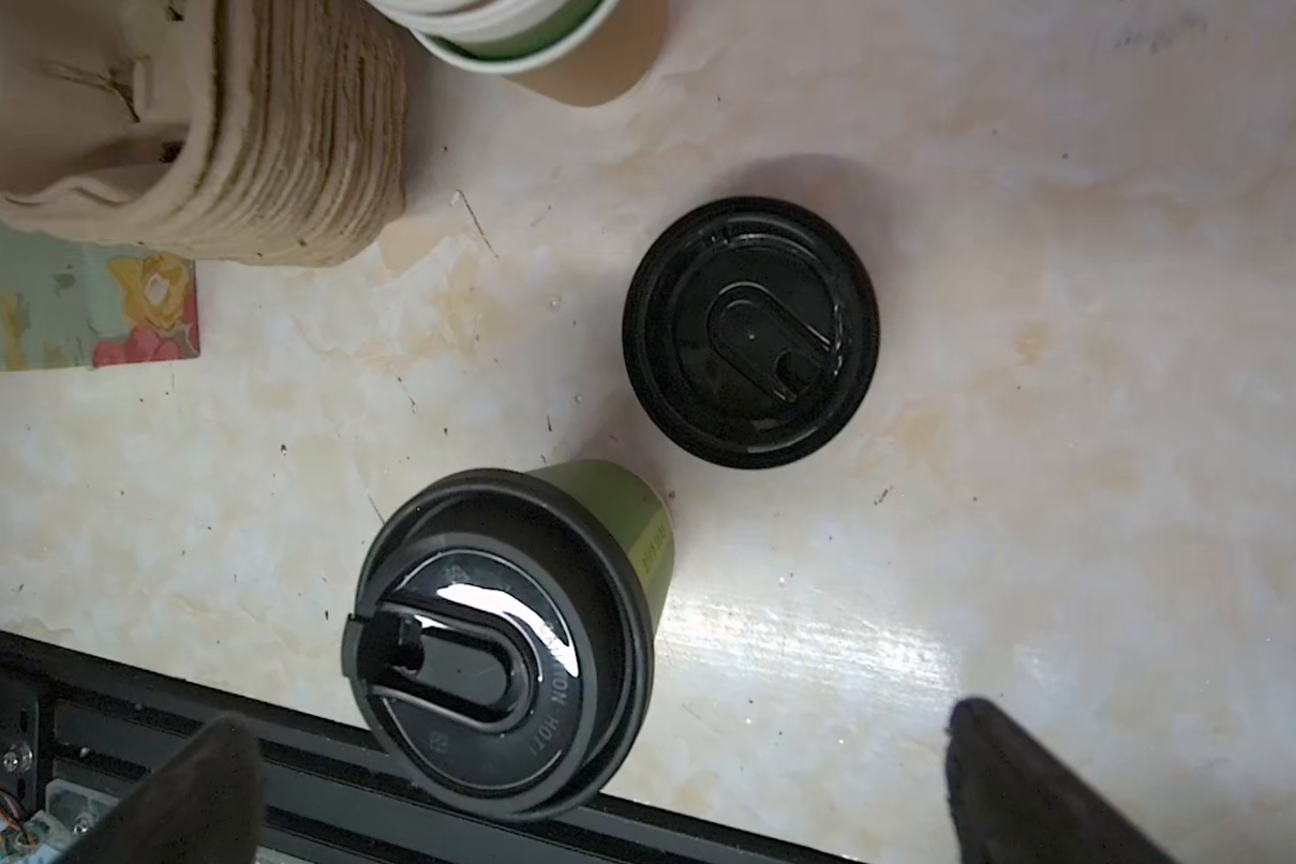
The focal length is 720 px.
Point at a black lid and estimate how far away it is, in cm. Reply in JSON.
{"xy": [749, 307], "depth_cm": 27.4}
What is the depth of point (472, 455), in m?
0.328
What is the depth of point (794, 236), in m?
0.252
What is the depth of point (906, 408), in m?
0.276
